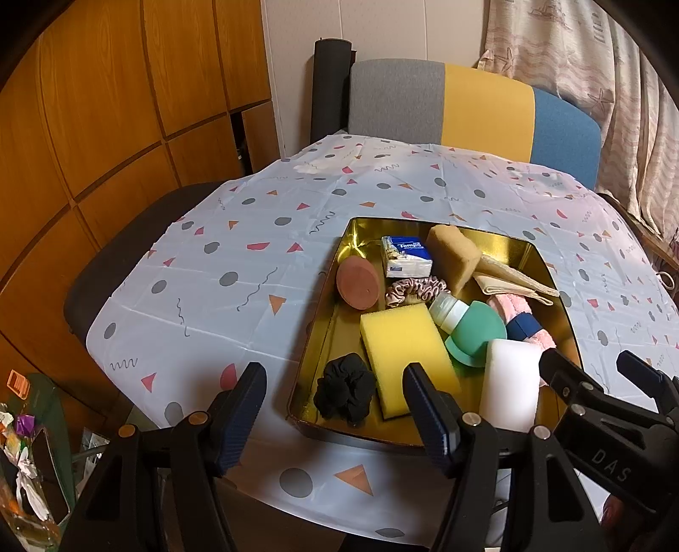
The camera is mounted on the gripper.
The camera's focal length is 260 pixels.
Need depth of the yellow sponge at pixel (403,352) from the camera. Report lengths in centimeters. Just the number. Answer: 22.5
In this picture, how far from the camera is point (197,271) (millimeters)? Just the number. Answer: 380
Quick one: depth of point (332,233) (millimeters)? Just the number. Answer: 413
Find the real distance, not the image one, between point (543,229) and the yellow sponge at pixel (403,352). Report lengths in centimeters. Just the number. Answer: 48.5
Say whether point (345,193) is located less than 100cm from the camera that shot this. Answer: Yes
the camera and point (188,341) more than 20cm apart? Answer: Yes
